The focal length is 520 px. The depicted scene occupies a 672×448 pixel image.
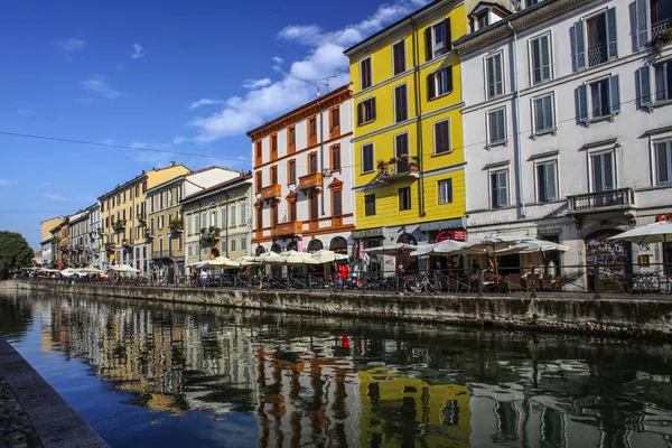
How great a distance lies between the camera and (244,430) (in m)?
7.36

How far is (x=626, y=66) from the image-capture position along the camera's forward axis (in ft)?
69.9

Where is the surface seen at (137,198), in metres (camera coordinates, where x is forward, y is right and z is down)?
(67.25, -25.49, -3.23)

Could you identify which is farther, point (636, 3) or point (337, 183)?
point (337, 183)

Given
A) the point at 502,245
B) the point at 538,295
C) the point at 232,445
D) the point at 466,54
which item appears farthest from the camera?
the point at 466,54

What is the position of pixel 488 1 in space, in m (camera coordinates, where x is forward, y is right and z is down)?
(27.12, 7.91, -11.50)

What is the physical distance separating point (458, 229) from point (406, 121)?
7340mm

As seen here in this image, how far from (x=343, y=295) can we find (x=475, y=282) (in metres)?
5.65

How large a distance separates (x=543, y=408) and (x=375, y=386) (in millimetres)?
2974

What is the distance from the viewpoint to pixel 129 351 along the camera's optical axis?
15234 millimetres

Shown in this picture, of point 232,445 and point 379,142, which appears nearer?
point 232,445

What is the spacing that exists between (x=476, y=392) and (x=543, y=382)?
62.4 inches

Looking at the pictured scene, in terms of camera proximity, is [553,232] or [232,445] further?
[553,232]

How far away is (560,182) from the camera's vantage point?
23375mm

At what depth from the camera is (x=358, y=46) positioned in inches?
1316

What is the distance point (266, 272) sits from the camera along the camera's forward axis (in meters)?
40.3

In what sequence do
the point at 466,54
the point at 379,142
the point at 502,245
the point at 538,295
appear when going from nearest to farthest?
the point at 538,295
the point at 502,245
the point at 466,54
the point at 379,142

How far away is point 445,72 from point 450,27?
7.64ft

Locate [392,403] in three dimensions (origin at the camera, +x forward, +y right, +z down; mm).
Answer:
(8547, 922, 2930)

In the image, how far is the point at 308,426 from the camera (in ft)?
24.4

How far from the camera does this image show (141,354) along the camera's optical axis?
1456 cm

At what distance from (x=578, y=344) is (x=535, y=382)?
4.88m

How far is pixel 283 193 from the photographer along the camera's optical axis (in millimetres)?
39906
